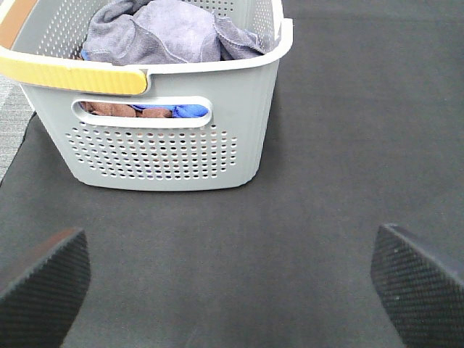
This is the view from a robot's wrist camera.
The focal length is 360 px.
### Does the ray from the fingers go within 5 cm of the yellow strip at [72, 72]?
No.

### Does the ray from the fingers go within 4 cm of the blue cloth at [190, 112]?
No.

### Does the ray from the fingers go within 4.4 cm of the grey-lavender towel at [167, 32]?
No.

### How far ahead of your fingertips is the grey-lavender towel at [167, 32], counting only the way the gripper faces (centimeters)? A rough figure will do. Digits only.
43

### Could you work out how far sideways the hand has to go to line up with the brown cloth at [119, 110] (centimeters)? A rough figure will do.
13 to the left

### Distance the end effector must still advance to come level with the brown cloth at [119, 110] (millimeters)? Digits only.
325

